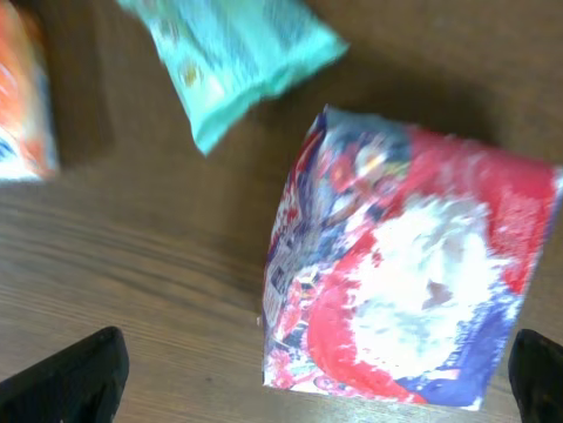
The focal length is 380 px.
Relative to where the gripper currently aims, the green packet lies 2.9 cm to the left and 6.7 cm up.
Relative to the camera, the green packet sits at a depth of 14.9 cm.
